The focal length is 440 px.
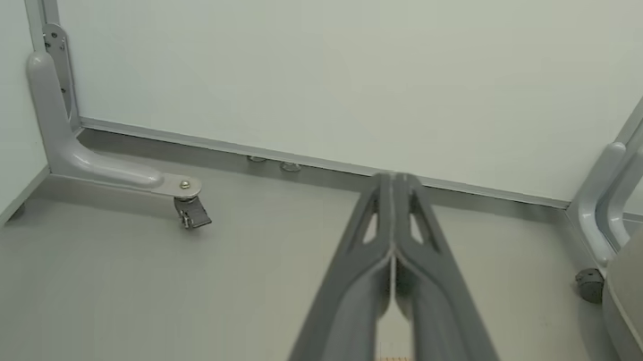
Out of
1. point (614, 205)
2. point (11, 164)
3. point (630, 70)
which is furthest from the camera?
point (614, 205)

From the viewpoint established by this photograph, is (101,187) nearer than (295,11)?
No

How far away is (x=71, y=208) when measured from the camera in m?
0.737

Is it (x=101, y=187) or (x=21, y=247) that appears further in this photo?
(x=101, y=187)

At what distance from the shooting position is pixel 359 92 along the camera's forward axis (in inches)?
28.43

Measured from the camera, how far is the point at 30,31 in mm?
569

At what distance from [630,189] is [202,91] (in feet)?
2.725

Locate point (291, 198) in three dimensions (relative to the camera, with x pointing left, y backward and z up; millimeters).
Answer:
(53, -829, -34)

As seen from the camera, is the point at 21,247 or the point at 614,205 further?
the point at 614,205

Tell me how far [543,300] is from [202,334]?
55.6cm

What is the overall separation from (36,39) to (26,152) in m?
0.148

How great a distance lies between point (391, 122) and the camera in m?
0.755

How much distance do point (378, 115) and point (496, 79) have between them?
20.8cm

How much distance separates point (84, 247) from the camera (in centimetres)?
68.4

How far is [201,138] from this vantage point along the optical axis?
0.796 m

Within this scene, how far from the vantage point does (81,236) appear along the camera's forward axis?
0.697 m

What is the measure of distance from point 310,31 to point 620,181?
661 mm

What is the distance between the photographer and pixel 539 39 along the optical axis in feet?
2.127

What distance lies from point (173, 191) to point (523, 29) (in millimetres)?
598

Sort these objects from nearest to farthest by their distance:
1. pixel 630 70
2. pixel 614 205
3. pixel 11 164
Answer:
1. pixel 11 164
2. pixel 630 70
3. pixel 614 205

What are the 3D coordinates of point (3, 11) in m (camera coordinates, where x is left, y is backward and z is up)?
(0.353, -0.512, 0.189)

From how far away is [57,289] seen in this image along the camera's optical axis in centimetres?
62.7

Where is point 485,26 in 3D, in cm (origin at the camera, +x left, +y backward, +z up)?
(-25.3, -64.1, 24.0)
